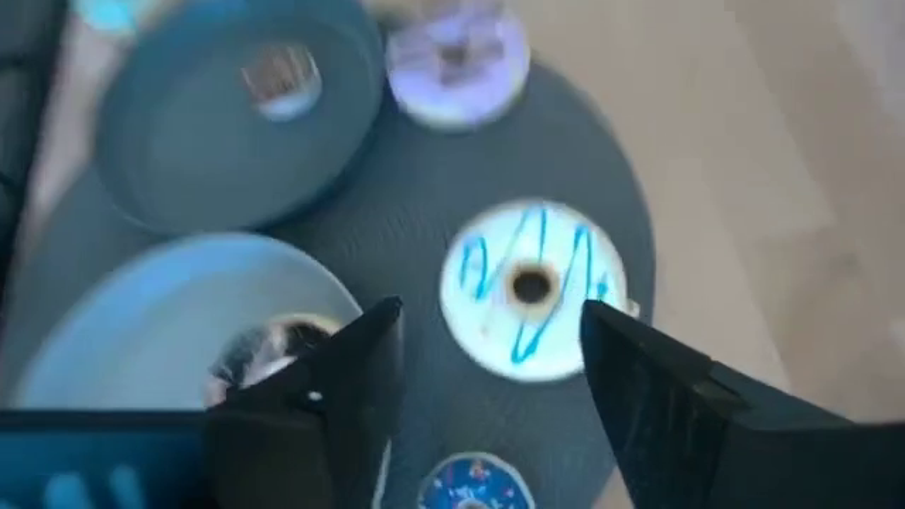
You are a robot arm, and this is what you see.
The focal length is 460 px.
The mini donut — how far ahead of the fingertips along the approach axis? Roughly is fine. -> Approximately 0.05 metres
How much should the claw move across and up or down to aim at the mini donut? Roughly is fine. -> Left: 0.00 metres, then down: 0.10 metres
